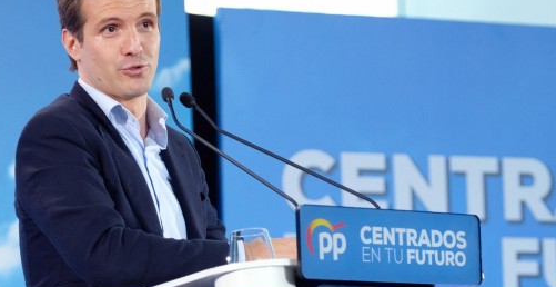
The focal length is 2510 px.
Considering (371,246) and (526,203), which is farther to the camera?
(526,203)

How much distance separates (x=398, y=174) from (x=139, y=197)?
3911 mm

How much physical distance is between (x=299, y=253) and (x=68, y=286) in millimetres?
802

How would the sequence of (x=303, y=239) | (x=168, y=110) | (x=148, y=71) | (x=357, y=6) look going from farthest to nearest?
(x=357, y=6), (x=168, y=110), (x=148, y=71), (x=303, y=239)

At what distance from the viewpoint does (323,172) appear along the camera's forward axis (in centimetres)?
849

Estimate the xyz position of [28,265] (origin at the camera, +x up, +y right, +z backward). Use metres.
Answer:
(-0.23, -0.48, -4.81)

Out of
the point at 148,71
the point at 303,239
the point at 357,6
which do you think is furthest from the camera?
the point at 357,6

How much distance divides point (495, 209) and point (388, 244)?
4.87 meters

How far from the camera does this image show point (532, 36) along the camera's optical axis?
366 inches

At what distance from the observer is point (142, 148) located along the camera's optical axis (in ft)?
17.3

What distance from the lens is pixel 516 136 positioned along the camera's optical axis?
9086 millimetres

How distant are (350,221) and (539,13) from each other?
642 cm

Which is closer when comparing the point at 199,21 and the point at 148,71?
the point at 148,71

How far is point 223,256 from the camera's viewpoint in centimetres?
451

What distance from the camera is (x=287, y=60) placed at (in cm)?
858

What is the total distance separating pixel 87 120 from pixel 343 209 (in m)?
1.07

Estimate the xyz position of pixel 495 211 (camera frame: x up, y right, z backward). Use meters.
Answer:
(-0.24, 0.77, -8.93)

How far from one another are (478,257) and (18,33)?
3.89 m

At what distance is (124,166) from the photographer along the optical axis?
4.92 m

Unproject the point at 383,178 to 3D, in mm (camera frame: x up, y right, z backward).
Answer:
(-121, 364, -8677)

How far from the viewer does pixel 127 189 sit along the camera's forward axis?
4.87 m

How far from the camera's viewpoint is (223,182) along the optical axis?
824 cm

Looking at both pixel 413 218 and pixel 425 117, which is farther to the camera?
pixel 425 117
